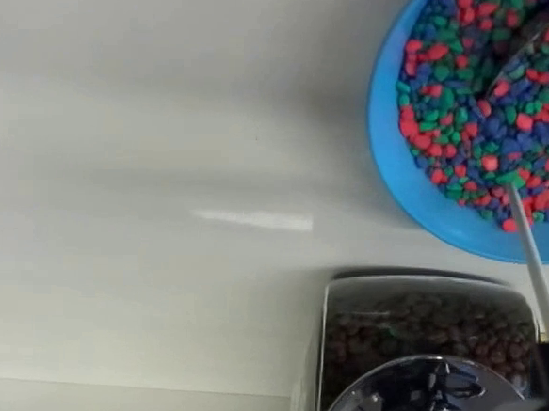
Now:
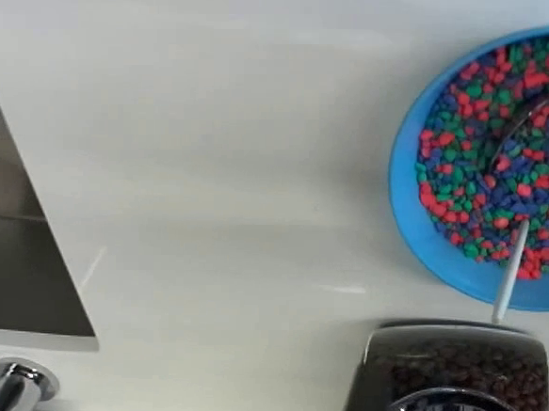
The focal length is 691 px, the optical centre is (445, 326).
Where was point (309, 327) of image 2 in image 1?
[250, 277]
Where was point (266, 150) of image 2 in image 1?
[198, 60]
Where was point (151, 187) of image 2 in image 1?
[45, 103]
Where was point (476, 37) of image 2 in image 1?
out of view
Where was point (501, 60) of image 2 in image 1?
out of view
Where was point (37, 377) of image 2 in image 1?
out of view
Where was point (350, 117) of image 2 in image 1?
[309, 19]
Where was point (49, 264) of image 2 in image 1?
out of view
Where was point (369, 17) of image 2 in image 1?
out of view
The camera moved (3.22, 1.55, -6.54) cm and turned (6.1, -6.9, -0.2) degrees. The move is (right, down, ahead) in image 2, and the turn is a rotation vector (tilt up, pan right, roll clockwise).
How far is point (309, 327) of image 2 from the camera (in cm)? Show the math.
Match in image 1: (250, 277)
Lens distortion: small
Without the rotation = (250, 277) rotated by (-6.1, 6.9, 0.2) degrees = (338, 351)
Shift in x = 338 - 309 = 29 px
Pixels from centre = 338 - 445 = -107 px
Depth = (focal length × move right - pixels from centre × move ahead) / shift = (691 × 3.22 - (-107) × (-6.54)) / 29 = (2225.02 - 699.78) / 29 = 1525.24 / 29 = 52.6 cm
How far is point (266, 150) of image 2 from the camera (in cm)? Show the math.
Match in image 1: (198, 60)
Lens distortion: small
Without the rotation = (198, 60) rotated by (-6.1, 6.9, 0.2) degrees = (296, 148)
Shift in x = 296 - 266 = 30 px
Pixels from centre = 296 - 445 = -149 px
Depth = (focal length × move right - pixels from centre × move ahead) / shift = (691 × 3.22 - (-149) × (-6.54)) / 30 = (2225.02 - 974.46) / 30 = 1250.56 / 30 = 41.7 cm
